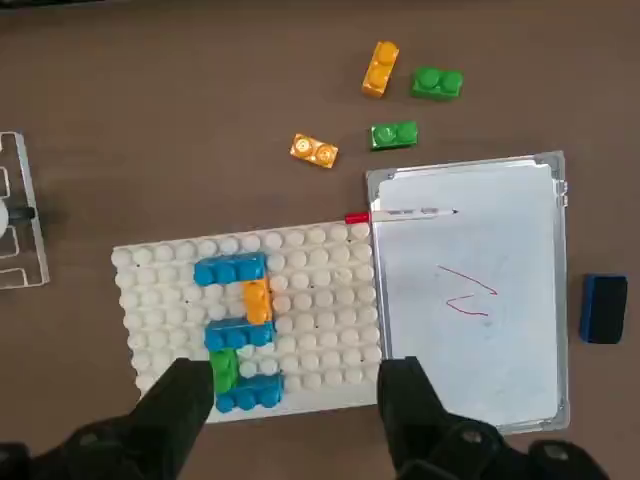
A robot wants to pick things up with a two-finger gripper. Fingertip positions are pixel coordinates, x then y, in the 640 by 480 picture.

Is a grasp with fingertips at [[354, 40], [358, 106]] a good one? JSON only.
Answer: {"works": false, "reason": "slips"}

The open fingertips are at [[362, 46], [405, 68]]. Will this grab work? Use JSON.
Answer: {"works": true}

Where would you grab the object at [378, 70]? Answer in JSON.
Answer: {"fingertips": [[361, 65], [395, 78]]}

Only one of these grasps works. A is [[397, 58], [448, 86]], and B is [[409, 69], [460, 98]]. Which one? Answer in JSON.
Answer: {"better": "B", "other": "finger_hits_object"}

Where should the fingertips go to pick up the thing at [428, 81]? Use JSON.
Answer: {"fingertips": [[429, 109], [441, 62]]}

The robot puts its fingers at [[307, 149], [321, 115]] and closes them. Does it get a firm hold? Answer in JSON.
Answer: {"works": false, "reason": "finger_hits_object"}

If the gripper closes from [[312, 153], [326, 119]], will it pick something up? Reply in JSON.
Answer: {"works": false, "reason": "finger_hits_object"}

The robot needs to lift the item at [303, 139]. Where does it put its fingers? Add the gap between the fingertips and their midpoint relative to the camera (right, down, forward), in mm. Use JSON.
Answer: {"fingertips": [[307, 169], [320, 134]], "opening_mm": 51, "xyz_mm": [-13, -131, 551]}

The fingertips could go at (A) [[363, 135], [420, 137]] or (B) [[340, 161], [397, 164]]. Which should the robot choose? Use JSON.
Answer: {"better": "A", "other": "misses"}

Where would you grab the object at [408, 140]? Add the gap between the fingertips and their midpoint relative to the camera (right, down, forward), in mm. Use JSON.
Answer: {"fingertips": [[390, 118], [393, 154]], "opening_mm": 50, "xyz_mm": [98, -153, 551]}

